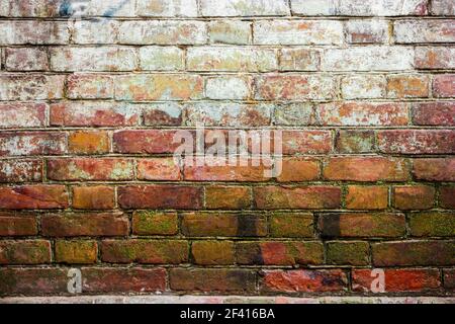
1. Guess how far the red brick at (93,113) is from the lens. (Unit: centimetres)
approx. 104.5 centimetres
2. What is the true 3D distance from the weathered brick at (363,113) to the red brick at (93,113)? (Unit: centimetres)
approx. 66.1 centimetres
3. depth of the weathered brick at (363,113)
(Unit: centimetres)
approx. 103.8 centimetres
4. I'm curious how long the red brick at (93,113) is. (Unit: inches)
approx. 8.5 inches
